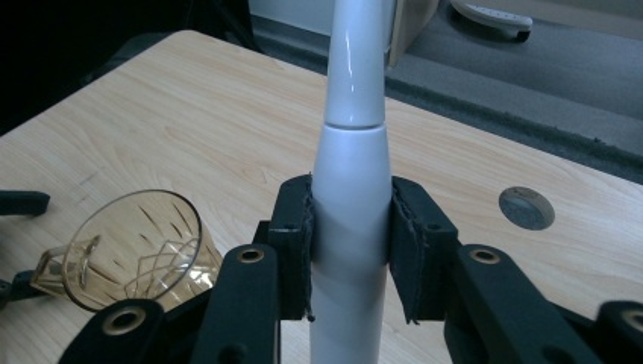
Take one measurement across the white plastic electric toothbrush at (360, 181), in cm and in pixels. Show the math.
True span ≈ 2.1 cm
Opposite edges: (311, 181), (390, 182)
Span in the image = sqrt((390 - 311)^2 + (182 - 181)^2) = 79 px
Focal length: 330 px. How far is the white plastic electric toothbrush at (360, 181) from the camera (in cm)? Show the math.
Depth = focal length * true span / span in the image = 330 * 2.1 / 79 = 8.8 cm
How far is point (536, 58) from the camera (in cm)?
141.3
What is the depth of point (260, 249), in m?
0.07
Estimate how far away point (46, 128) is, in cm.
40.0
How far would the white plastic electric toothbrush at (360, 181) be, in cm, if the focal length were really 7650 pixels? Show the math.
Depth = focal length * true span / span in the image = 7650 * 2.1 / 79 = 203.4 cm
